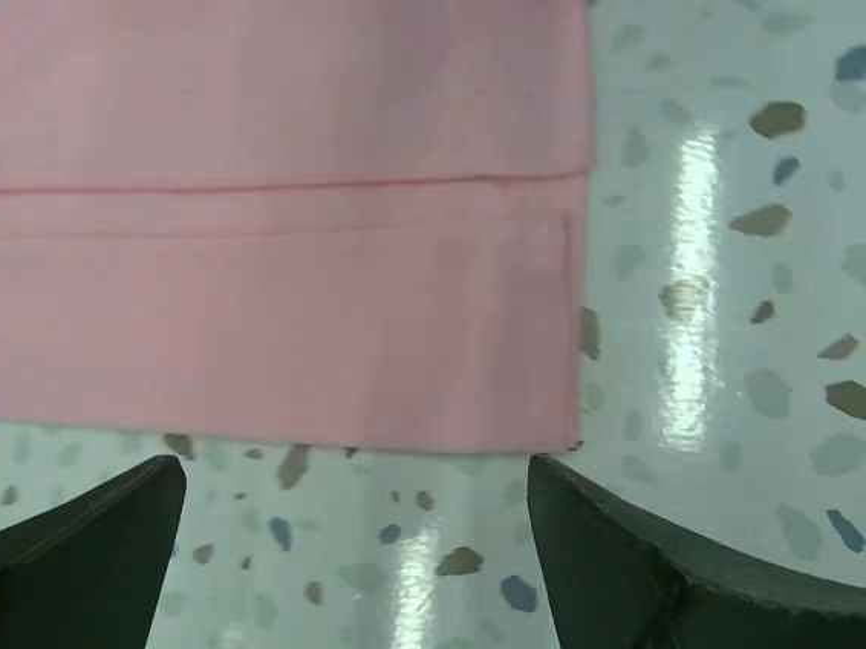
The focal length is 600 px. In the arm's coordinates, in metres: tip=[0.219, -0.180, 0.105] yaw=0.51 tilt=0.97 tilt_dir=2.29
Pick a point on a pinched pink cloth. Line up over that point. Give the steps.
Pinched pink cloth: pixel (265, 221)
Going straight down, the gripper lands at: (435, 454)
Gap right in the image: about -0.080 m
Gap up in the image: about 0.107 m
Image right, in the arm's axes = (cos(yaw), sin(yaw)) = (cos(0.51), sin(0.51)) = (0.873, 0.488)
Image up, in the arm's axes = (-sin(yaw), cos(yaw)) = (-0.488, 0.873)
Move = gap right * image right + gap up * image up = -0.080 * (0.873, 0.488) + 0.107 * (-0.488, 0.873) = (-0.122, 0.054) m
Goal = tip + move = (0.219, -0.180) + (-0.122, 0.054) = (0.097, -0.126) m
Distance to move = sqrt((-0.122)^2 + 0.054^2) = 0.133 m
Lined up before the move (within 0.02 m)? 0.133 >= 0.02, so no
